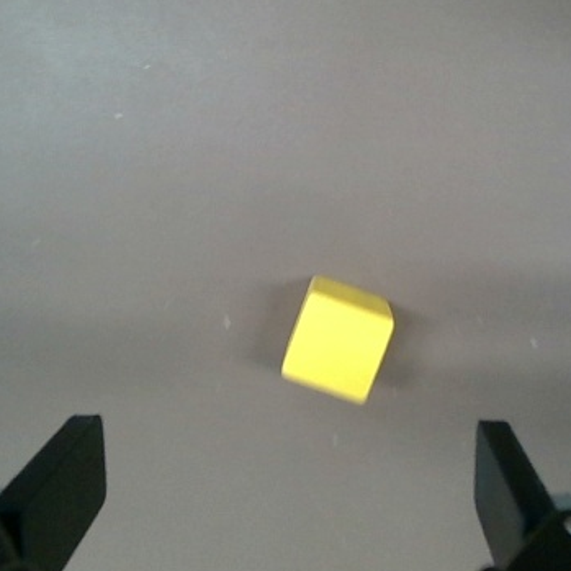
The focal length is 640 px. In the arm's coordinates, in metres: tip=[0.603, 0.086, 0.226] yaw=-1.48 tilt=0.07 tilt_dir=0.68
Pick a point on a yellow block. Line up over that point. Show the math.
Yellow block: pixel (337, 339)
Where the gripper would land: (329, 295)
Error right in the picture ≈ 0.004 m
Error up in the picture ≈ -0.023 m
Picture right, in the arm's axes = (cos(yaw), sin(yaw)) = (cos(-1.48), sin(-1.48)) = (0.091, -0.996)
Picture up, in the arm's axes = (-sin(yaw), cos(yaw)) = (0.996, 0.091)
Move = error right × picture right + error up × picture up = 0.004 × (0.091, -0.996) + (-0.023) × (0.996, 0.091) = (-0.023, -0.006) m
Target = tip + move = (0.603, 0.086) + (-0.023, -0.006) = (0.580, 0.080) m
Distance to move = √((-0.023)² + (-0.006)²) = 0.024 m
Lined up already (within 0.02 m)? 0.024 ≥ 0.02, so no
